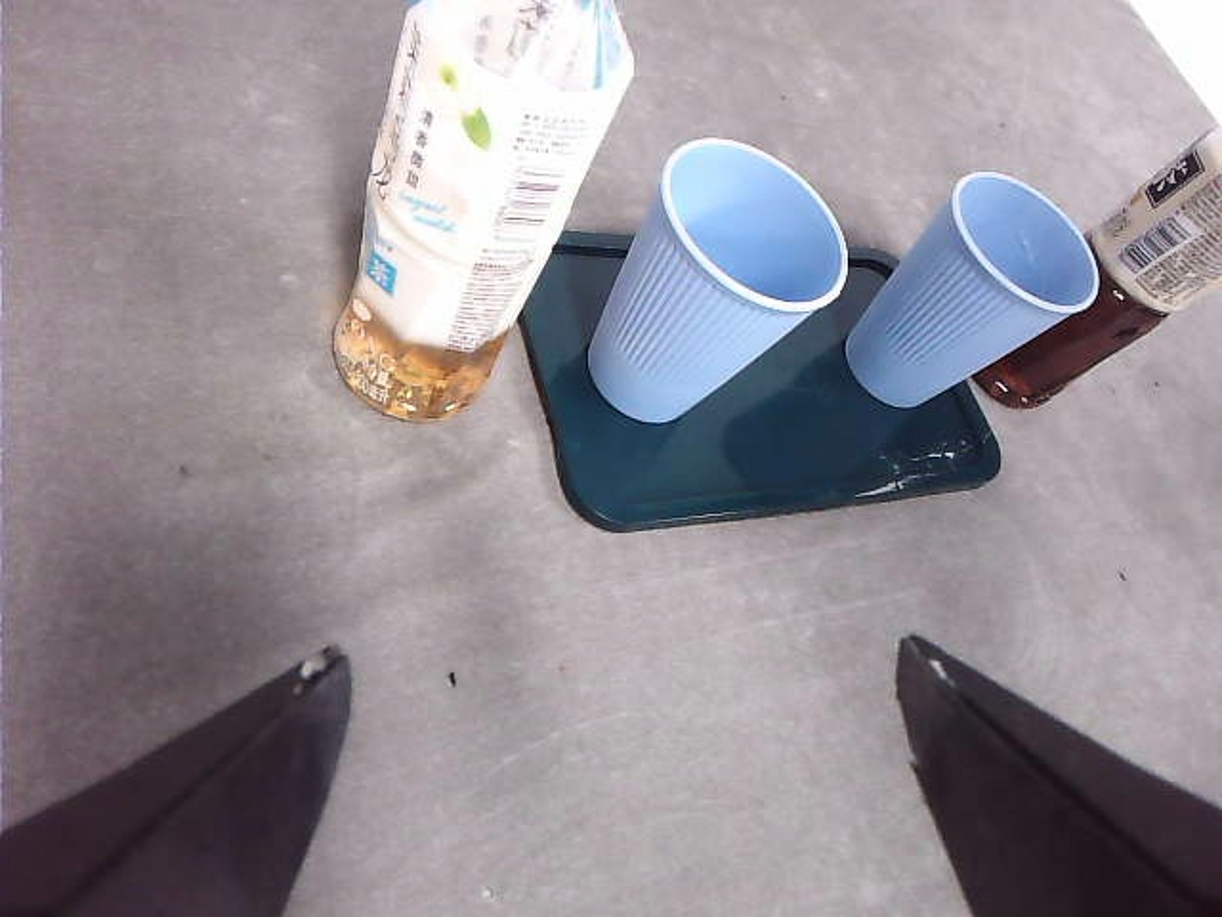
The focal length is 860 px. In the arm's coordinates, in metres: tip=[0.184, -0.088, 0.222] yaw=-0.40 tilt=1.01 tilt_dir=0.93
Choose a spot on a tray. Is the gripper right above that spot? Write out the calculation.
Tray: pixel (791, 438)
Spot straight below the gripper: (403, 892)
Error right in the picture ≈ 0.160 m
Error up in the picture ≈ 0.212 m
Picture right, in the arm's axes = (cos(yaw), sin(yaw)) = (cos(-0.40), sin(-0.40)) = (0.921, -0.389)
Picture up, in the arm's axes = (-sin(yaw), cos(yaw)) = (0.389, 0.921)
Move = error right × picture right + error up × picture up = 0.160 × (0.921, -0.389) + 0.212 × (0.389, 0.921) = (0.230, 0.133) m
Goal = tip + move = (0.184, -0.088) + (0.230, 0.133) = (0.414, 0.045) m
Length of the move = √(0.230² + 0.133²) = 0.266 m
Lined up (within 0.02 m)? 0.266 ≥ 0.02, so no
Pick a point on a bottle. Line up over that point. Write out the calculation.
Bottle: pixel (1156, 249)
Spot straight below the gripper: (403, 892)
Error right in the picture ≈ 0.301 m
Error up in the picture ≈ 0.279 m
Picture right, in the arm's axes = (cos(yaw), sin(yaw)) = (cos(-0.40), sin(-0.40)) = (0.921, -0.389)
Picture up, in the arm's axes = (-sin(yaw), cos(yaw)) = (0.389, 0.921)
Move = error right × picture right + error up × picture up = 0.301 × (0.921, -0.389) + 0.279 × (0.389, 0.921) = (0.386, 0.140) m
Goal = tip + move = (0.184, -0.088) + (0.386, 0.140) = (0.570, 0.052) m
Length of the move = √(0.386² + 0.140²) = 0.411 m
Lined up to begin with (within 0.02 m)? 0.411 ≥ 0.02, so no
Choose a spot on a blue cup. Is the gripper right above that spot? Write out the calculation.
Blue cup: pixel (936, 323)
Spot straight below the gripper: (403, 892)
Error right in the picture ≈ 0.208 m
Error up in the picture ≈ 0.250 m
Picture right, in the arm's axes = (cos(yaw), sin(yaw)) = (cos(-0.40), sin(-0.40)) = (0.921, -0.389)
Picture up, in the arm's axes = (-sin(yaw), cos(yaw)) = (0.389, 0.921)
Move = error right × picture right + error up × picture up = 0.208 × (0.921, -0.389) + 0.250 × (0.389, 0.921) = (0.289, 0.149) m
Goal = tip + move = (0.184, -0.088) + (0.289, 0.149) = (0.473, 0.061) m
Length of the move = √(0.289² + 0.149²) = 0.325 m
Lined up (within 0.02 m)? 0.325 ≥ 0.02, so no
